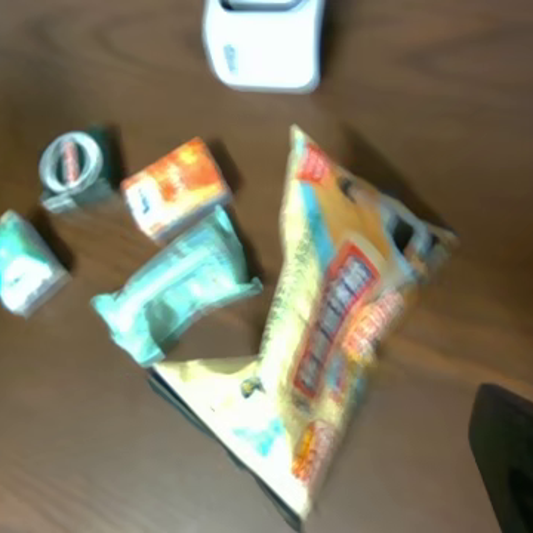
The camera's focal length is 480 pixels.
[INFO] end effector lateral offset to the teal packet at pixel column 193, row 279: Left 0.5 inches.
[INFO] axial distance tip to the teal packet at pixel column 193, row 279: 9.1 inches.
